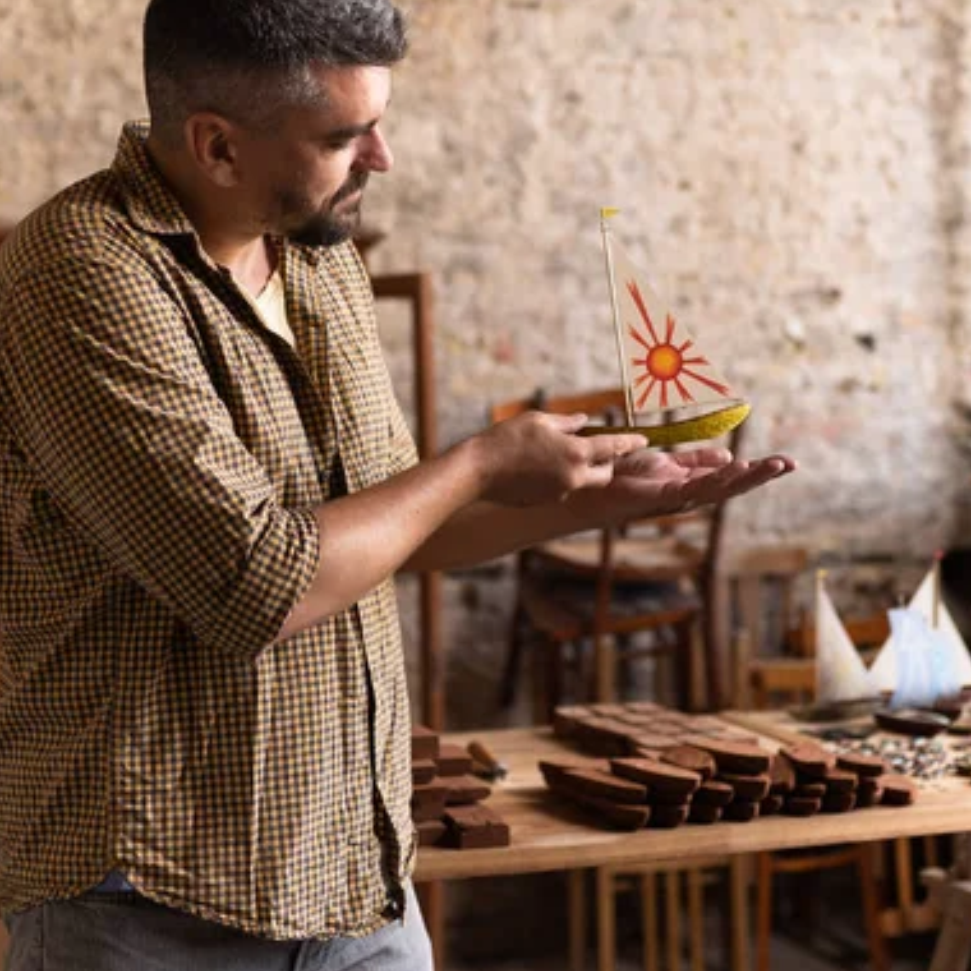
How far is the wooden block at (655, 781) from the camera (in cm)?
272.1
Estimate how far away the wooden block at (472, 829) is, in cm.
263.3
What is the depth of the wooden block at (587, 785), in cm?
278.5
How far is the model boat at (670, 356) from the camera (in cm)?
247.5
